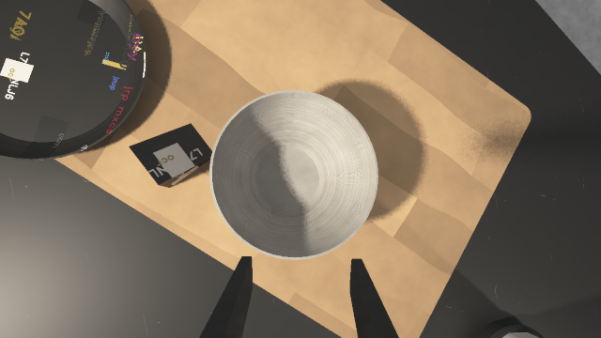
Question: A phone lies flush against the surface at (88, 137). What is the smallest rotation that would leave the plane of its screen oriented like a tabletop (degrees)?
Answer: ~38 deg.

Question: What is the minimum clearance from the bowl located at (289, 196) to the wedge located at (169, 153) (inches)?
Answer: ~1.4 inches.

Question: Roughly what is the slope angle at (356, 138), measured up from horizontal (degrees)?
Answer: ~68 deg.

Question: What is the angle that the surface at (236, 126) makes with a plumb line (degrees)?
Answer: ~22 deg.

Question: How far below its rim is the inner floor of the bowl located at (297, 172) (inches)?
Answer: ~2.3 inches.

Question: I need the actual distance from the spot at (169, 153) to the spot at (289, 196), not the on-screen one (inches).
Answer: ~4.7 inches.

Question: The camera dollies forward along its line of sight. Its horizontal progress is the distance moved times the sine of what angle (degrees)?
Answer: ~11 deg.

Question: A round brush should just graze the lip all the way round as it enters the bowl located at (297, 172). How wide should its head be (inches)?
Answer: ~5.4 inches.

